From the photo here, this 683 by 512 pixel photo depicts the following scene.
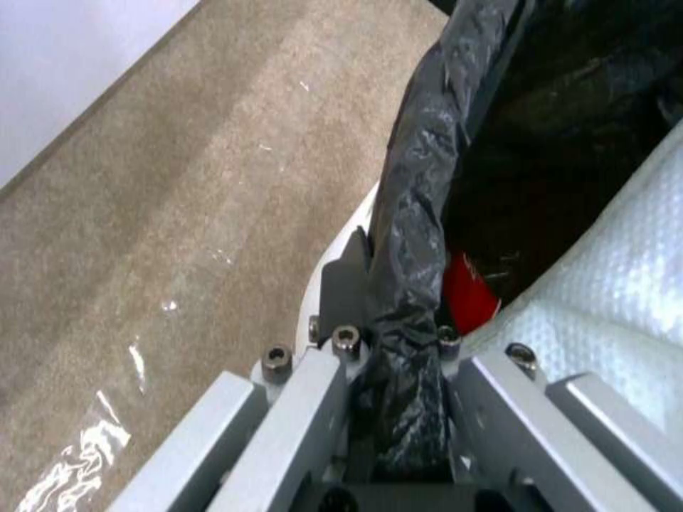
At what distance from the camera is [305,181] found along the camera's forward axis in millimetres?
533

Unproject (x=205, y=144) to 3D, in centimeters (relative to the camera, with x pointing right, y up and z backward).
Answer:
(-19.6, 11.9, -50.7)

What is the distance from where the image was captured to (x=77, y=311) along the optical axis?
0.38m

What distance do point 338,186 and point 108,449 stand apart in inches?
14.95

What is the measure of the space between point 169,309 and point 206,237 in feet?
0.28

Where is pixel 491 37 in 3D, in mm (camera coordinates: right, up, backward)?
(53, 57, -122)

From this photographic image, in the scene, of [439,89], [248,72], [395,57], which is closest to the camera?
[439,89]

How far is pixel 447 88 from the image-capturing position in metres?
0.12

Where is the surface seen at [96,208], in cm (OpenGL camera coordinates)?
(-30.3, 4.1, -43.0)

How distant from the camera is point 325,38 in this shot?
2.169ft

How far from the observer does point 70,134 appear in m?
0.45

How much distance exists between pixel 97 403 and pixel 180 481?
0.38 m

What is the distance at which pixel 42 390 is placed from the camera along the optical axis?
1.146 ft

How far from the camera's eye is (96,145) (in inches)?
18.11

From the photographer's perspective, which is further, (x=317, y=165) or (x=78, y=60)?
(x=317, y=165)

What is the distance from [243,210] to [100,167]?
18.4cm

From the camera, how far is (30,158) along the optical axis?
415 mm

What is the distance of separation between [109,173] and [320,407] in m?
0.48

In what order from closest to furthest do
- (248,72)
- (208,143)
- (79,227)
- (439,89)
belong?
(439,89) < (79,227) < (208,143) < (248,72)

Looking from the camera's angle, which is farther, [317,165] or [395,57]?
[395,57]

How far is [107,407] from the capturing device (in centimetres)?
35.9

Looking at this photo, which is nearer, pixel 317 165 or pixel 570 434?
pixel 570 434

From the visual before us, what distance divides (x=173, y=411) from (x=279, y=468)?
0.37 m
